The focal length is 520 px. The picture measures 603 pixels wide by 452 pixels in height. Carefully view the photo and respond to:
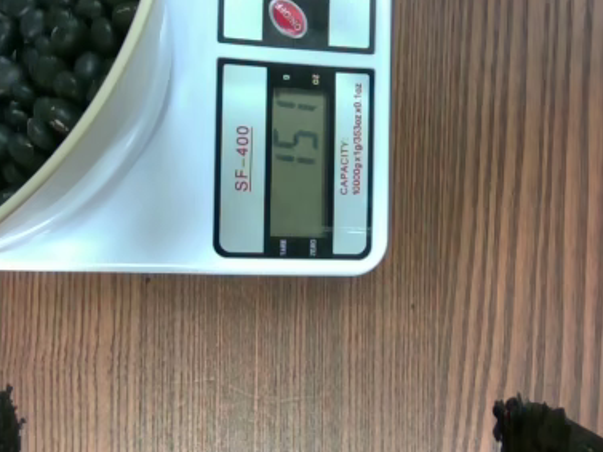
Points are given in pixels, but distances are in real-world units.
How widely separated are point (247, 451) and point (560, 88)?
18.7 cm

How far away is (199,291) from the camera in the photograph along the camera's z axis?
0.643 ft

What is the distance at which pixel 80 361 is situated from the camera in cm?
19.1

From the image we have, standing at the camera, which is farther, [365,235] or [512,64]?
[512,64]

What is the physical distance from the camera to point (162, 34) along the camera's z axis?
0.540 feet

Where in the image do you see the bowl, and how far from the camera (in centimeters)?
[64,168], 9.7 centimeters

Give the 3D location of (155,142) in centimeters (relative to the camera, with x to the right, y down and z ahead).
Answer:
(-4.9, -2.8, 17.2)

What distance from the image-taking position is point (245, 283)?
7.77 inches

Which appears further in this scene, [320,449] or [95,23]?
[320,449]

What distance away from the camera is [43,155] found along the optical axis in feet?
0.430

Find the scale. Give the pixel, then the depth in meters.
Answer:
(175,192), 0.173 meters

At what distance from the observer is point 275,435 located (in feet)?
0.645

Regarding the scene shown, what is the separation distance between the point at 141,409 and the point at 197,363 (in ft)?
0.091

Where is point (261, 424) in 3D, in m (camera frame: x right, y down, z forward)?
(-0.016, 0.076, 0.196)

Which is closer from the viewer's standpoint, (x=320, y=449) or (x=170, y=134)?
(x=170, y=134)

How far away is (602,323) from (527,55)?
11.0 cm

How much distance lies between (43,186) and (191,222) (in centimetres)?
8.0

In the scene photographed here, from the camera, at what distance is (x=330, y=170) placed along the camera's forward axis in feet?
0.601

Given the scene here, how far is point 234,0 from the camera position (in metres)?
0.178
